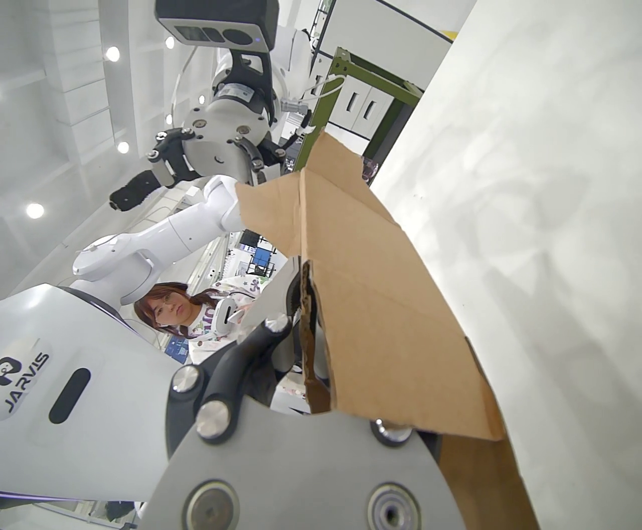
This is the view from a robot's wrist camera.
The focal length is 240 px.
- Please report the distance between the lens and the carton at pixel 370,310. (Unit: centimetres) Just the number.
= 8.1
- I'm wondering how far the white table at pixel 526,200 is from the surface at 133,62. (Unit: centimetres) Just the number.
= 558.0
